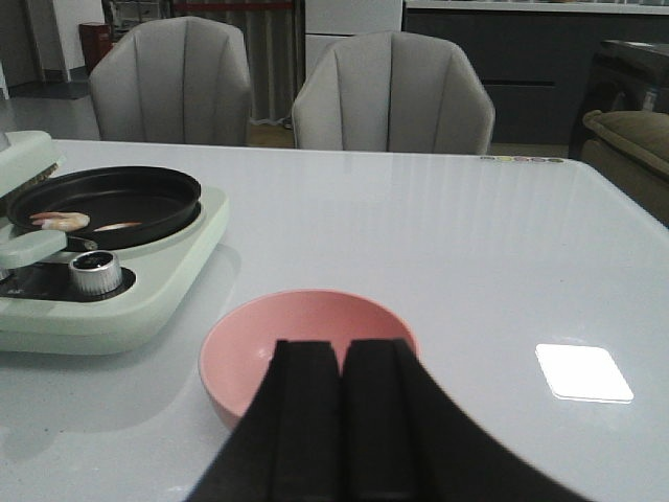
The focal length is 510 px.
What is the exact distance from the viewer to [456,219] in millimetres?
650

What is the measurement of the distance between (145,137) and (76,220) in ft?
4.17

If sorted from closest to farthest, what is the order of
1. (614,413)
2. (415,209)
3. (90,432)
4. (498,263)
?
1. (90,432)
2. (614,413)
3. (498,263)
4. (415,209)

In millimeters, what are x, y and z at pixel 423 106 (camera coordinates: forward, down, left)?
(1286, -330, -230)

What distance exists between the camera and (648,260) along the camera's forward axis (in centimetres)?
55.6

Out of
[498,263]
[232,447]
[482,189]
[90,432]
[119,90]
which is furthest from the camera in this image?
[119,90]

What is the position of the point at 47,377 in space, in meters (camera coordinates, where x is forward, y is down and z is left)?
(0.378, 0.100, 0.206)

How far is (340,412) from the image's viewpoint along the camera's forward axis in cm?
8.9

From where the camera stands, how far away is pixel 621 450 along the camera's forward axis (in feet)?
1.07

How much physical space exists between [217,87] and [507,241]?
3.867ft

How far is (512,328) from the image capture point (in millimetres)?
442

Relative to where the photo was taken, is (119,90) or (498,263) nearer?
(498,263)

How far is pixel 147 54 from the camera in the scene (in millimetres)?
1561

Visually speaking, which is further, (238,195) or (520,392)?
(238,195)

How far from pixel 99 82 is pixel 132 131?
0.534ft

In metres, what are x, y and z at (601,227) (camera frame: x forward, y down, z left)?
(0.634, -0.014, -0.330)

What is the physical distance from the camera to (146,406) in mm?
354

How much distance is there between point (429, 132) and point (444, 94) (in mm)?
96

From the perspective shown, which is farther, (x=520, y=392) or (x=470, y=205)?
(x=470, y=205)

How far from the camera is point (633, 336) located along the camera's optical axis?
1.427 feet

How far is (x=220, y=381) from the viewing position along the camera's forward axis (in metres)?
0.34

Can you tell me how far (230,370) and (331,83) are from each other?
1043mm

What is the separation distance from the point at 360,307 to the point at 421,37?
1101 millimetres
